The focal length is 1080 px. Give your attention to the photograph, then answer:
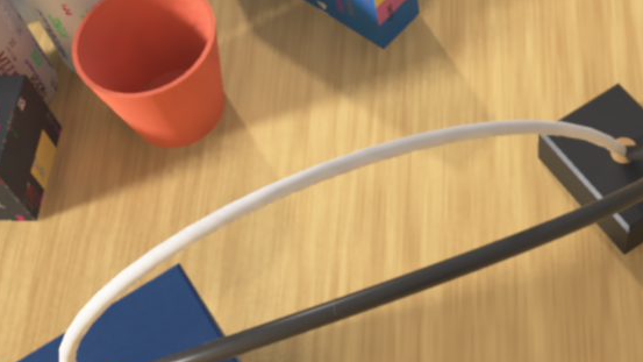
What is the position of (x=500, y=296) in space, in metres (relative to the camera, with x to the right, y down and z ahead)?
(0.101, 0.065, 0.612)

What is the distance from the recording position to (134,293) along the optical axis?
1.690ft

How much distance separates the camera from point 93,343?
505mm

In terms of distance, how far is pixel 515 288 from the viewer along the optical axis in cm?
61.3

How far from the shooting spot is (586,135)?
1.696 ft

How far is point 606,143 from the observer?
55.2 centimetres

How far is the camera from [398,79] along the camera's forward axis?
697mm

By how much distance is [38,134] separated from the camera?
2.259ft

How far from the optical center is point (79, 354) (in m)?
0.504

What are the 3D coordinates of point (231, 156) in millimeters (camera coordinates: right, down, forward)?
(-57, -16, 689)

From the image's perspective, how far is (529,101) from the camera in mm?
673
